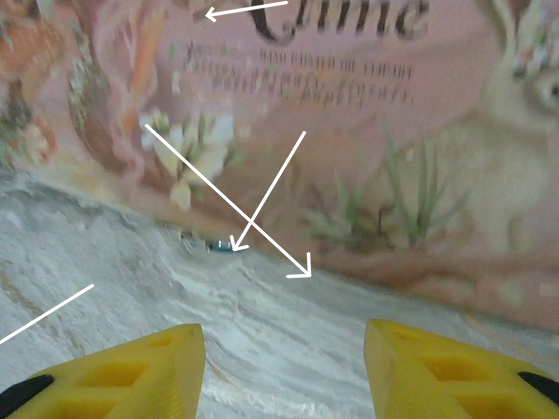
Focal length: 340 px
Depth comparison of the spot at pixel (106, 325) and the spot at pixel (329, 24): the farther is the spot at pixel (106, 325).
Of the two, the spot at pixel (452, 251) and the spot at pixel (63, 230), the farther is the spot at pixel (63, 230).
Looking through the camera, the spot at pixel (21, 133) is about 13.1 centimeters away.
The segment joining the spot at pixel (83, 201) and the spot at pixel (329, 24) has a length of 20.1 centimeters.
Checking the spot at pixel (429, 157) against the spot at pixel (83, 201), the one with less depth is the spot at pixel (429, 157).
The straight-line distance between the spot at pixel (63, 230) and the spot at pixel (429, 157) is 23.6 centimeters.
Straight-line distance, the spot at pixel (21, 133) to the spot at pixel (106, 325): 13.3 centimeters.
